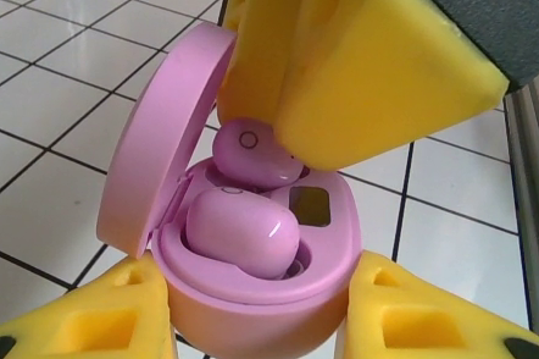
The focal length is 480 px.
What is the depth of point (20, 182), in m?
0.383
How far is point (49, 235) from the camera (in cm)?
34.8
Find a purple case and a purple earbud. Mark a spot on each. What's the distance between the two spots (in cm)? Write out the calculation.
Purple case: at (259, 297), depth ≈ 7.5 cm
Purple earbud: at (259, 154), depth ≈ 10.2 cm
Gap across the image ≈ 2.0 cm
Depth gap = 10.2 − 7.5 = 2.7 cm
Total distance = √(gap across the image² + depth gap²) = √(2.0² + 2.7²) = 3.4 cm
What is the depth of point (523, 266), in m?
0.382
